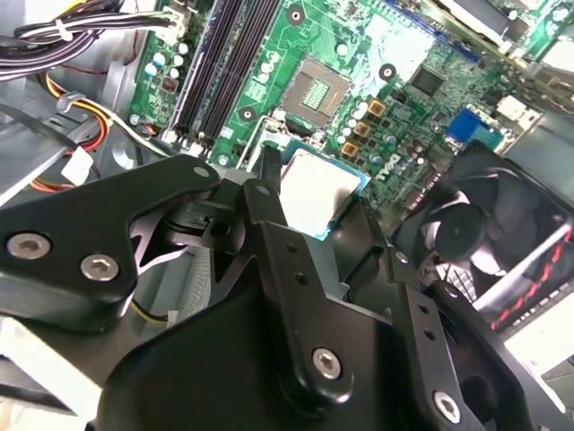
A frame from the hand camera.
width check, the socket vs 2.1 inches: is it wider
No
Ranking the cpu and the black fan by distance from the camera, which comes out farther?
The black fan
